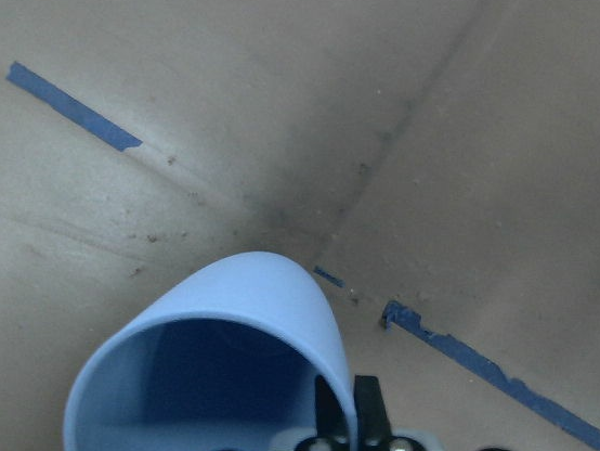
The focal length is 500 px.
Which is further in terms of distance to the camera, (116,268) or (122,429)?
(116,268)

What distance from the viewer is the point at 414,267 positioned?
0.823ft

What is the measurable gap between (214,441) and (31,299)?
14.1 cm

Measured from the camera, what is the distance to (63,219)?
25.8cm

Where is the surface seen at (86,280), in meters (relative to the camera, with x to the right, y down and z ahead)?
(-0.110, 0.028, 0.261)

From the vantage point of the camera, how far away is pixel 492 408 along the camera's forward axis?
10.13 inches

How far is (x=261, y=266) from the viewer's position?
20.9cm

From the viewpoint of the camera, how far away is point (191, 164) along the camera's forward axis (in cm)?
25.1

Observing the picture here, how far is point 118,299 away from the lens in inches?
10.28

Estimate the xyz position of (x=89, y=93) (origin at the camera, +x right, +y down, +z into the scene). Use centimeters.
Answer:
(-10.4, -6.5, 24.9)

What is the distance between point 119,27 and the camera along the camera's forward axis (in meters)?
0.245

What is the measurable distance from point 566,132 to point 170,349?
0.207 m

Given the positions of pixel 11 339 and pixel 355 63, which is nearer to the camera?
pixel 355 63

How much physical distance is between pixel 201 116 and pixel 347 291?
0.113m

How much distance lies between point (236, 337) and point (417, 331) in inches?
3.59

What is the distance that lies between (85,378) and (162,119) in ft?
0.485

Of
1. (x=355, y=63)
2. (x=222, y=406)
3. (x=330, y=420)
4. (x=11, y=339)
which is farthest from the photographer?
(x=11, y=339)

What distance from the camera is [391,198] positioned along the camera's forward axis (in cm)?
24.7

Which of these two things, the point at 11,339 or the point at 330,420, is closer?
the point at 330,420

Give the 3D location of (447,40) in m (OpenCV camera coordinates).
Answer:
(0.071, -0.089, 0.237)

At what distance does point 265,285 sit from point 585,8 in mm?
202

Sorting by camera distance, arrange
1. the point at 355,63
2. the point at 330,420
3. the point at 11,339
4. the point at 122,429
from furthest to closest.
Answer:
the point at 11,339 > the point at 355,63 > the point at 122,429 > the point at 330,420

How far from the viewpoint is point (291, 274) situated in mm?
218
